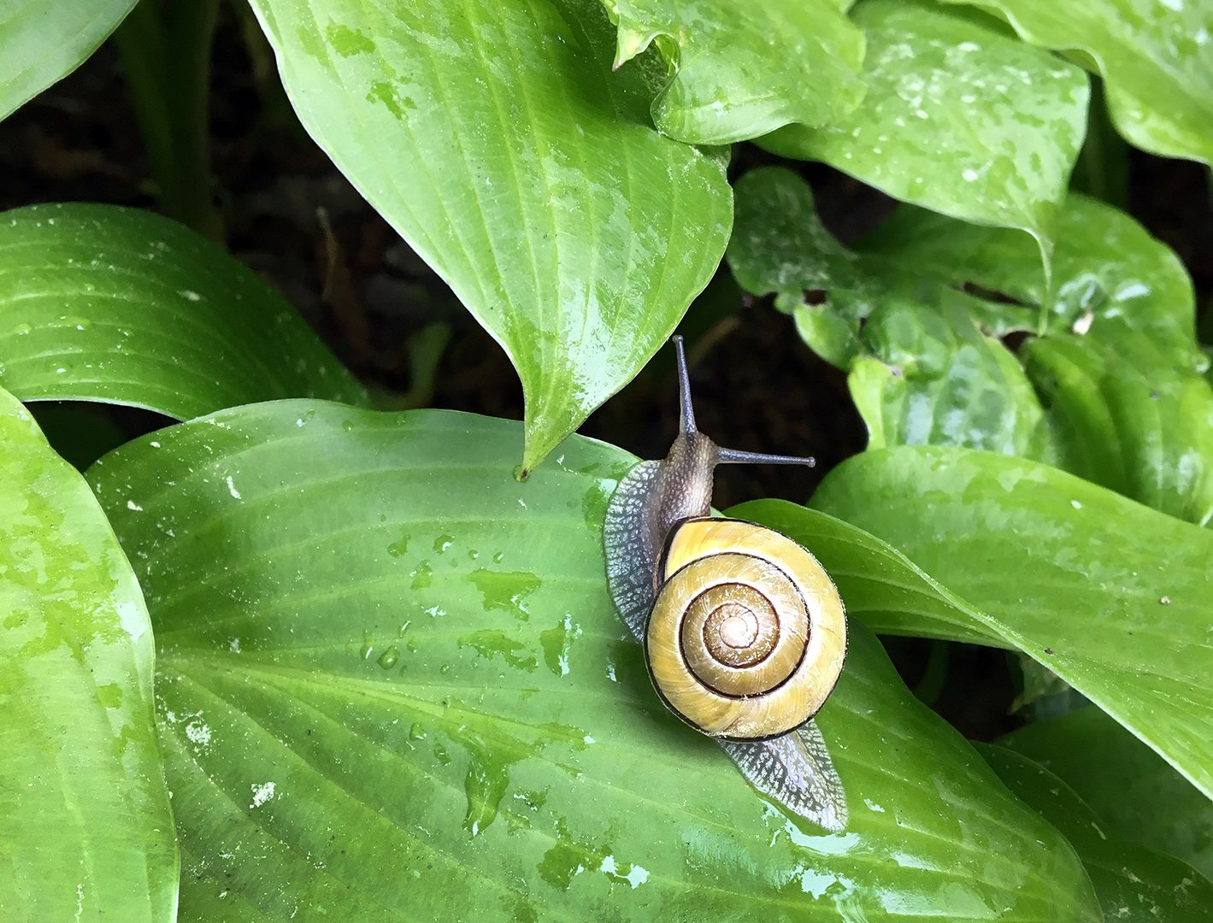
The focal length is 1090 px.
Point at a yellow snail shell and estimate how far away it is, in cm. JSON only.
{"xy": [743, 631], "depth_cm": 10.9}
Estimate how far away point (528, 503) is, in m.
0.106
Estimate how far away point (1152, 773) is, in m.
0.127
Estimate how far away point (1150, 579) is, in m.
0.112
